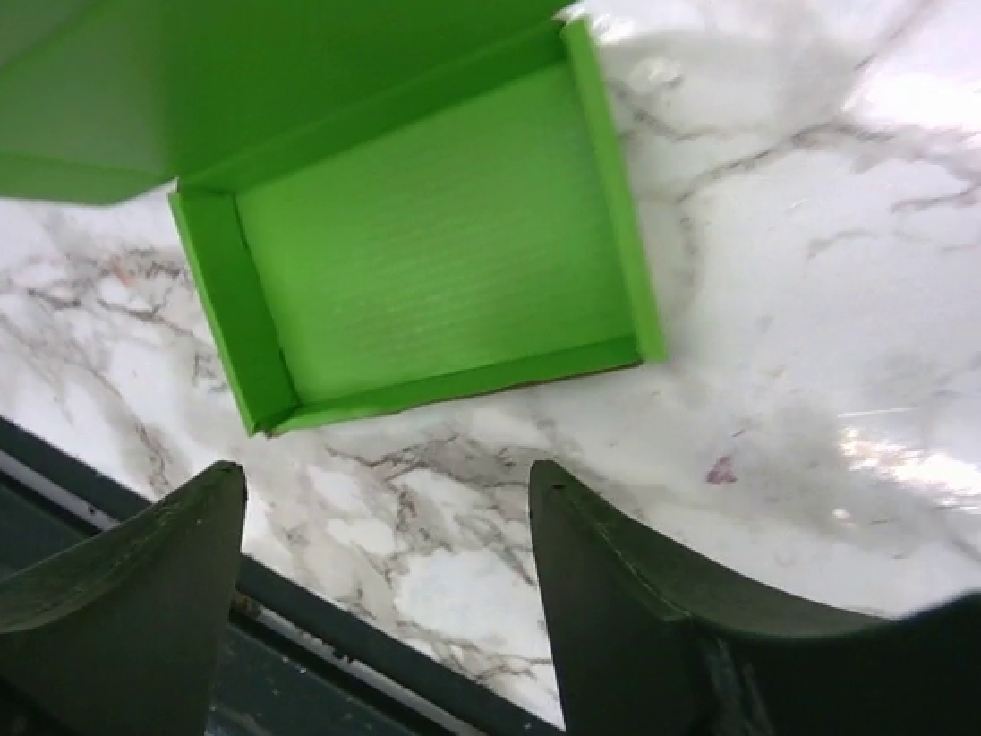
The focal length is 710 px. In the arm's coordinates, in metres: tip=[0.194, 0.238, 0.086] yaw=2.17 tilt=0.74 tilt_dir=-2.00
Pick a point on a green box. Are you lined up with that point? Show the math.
Green box: at (378, 124)
Spot straight below the gripper: (483, 402)
Gap right in the picture ≈ -0.033 m
Gap up in the picture ≈ 0.078 m
Picture right, in the arm's axes = (cos(yaw), sin(yaw)) = (cos(2.17), sin(2.17)) = (-0.564, 0.826)
Picture up, in the arm's axes = (-sin(yaw), cos(yaw)) = (-0.826, -0.564)
Move = gap right × picture right + gap up × picture up = -0.033 × (-0.564, 0.826) + 0.078 × (-0.826, -0.564) = (-0.046, -0.071) m
Target = tip + move = (0.194, 0.238) + (-0.046, -0.071) = (0.148, 0.167) m
Length of the move = √((-0.046)² + (-0.071)²) = 0.085 m
Lined up (within 0.02 m)? 0.085 ≥ 0.02, so no
